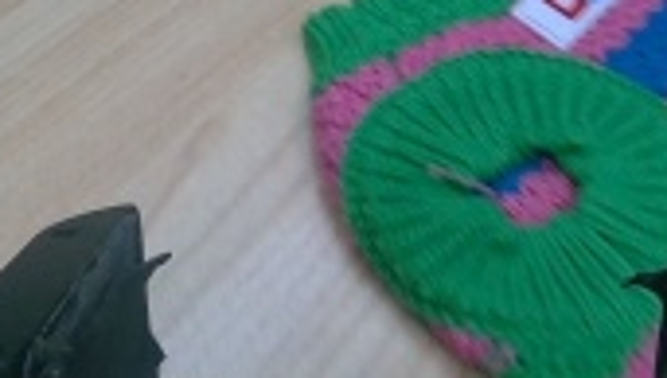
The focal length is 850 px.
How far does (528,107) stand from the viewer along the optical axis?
162mm

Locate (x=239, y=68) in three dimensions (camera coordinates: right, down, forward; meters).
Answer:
(-0.019, -0.024, 0.176)

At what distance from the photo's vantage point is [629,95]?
0.164 metres

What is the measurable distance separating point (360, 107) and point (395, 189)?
20 mm

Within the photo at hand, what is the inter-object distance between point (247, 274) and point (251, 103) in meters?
0.039

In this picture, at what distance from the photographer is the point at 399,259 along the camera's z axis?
0.479 ft

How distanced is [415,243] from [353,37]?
0.052m

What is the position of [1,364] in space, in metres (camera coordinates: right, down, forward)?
(-0.027, 0.014, 0.067)

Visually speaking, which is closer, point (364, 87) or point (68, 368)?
point (68, 368)

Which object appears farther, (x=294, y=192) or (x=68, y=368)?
(x=294, y=192)

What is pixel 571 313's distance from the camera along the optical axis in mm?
139

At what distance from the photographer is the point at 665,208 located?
150 mm

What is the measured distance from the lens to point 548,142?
15.8 cm

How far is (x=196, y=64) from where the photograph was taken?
177 millimetres

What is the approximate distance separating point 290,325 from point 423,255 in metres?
0.026

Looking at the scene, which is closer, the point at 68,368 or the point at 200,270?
the point at 68,368

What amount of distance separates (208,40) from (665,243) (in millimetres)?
99

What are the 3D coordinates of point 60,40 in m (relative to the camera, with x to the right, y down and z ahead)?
(-0.057, -0.031, 0.181)

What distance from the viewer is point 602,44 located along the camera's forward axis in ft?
0.562

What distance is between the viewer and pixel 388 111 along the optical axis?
0.532ft

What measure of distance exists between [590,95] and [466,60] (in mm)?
25
